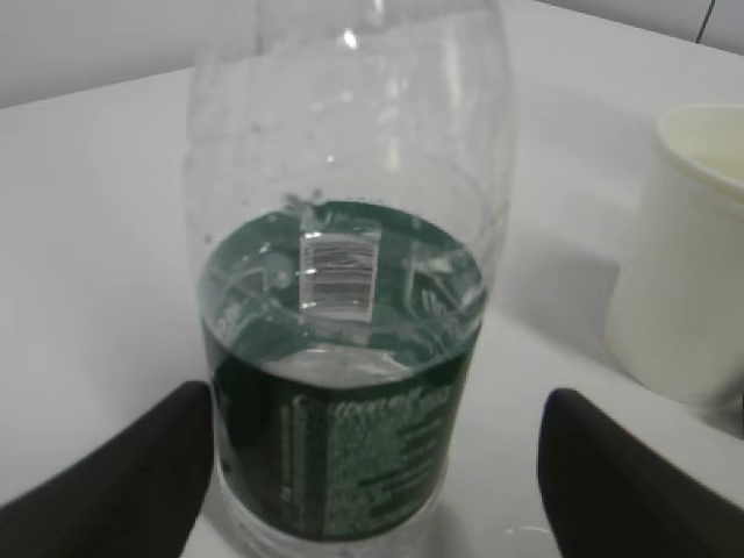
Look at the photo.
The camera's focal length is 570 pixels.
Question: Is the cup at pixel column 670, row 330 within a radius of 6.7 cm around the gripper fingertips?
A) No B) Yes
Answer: A) No

